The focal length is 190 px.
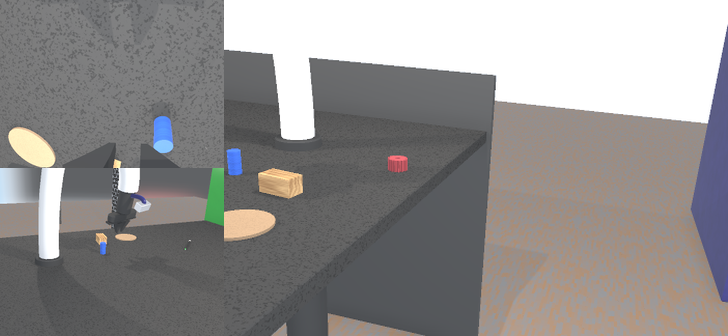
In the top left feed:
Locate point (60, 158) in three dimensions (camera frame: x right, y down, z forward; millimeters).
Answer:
(-88, 123, 294)

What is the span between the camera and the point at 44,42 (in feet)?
0.660

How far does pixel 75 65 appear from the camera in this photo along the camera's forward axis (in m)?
0.207

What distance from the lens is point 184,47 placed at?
174 millimetres

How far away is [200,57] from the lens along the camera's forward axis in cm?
17.5

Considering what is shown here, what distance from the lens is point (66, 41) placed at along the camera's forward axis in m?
0.196

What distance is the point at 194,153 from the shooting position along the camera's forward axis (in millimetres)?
237

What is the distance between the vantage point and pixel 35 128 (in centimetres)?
27.1

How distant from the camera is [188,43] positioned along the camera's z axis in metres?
0.171

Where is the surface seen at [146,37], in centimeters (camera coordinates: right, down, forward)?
(3.2, -4.5, 17.7)

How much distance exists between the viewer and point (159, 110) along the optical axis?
0.699ft
